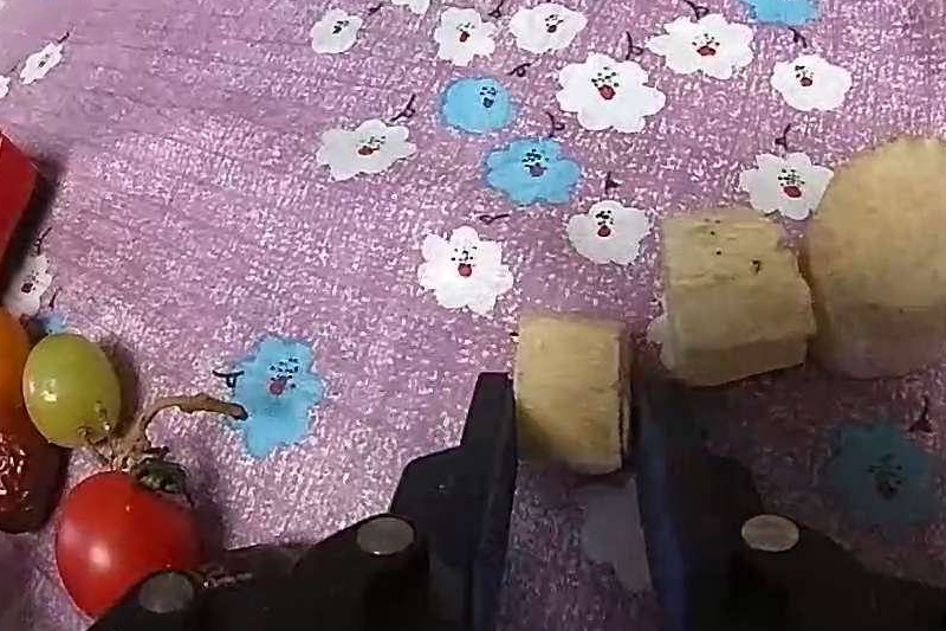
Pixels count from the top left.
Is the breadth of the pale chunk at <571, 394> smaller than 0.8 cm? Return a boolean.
False

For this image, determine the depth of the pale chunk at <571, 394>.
11.4 cm

